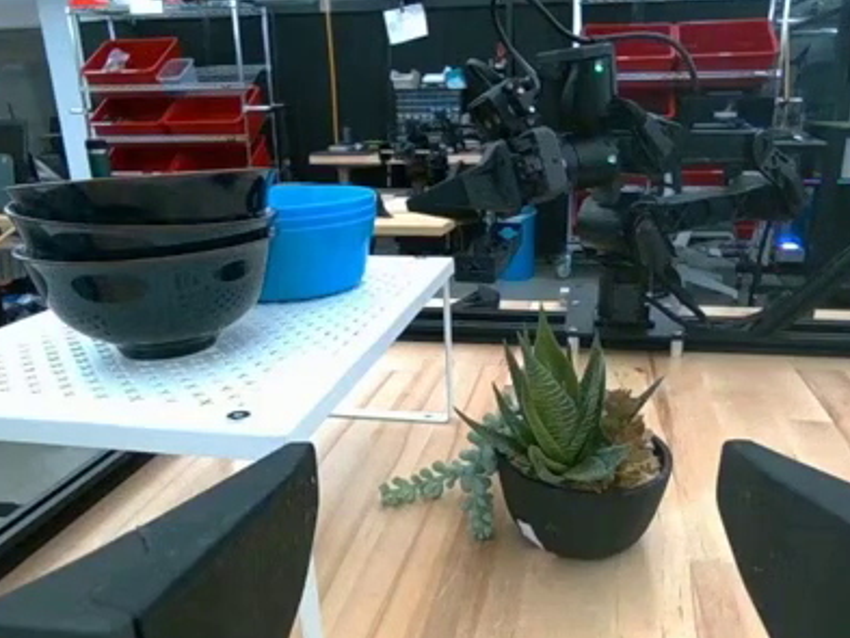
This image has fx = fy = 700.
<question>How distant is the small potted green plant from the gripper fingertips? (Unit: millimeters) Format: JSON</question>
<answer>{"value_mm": 271}</answer>
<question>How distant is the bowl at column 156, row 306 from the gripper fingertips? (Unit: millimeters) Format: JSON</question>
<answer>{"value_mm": 247}</answer>
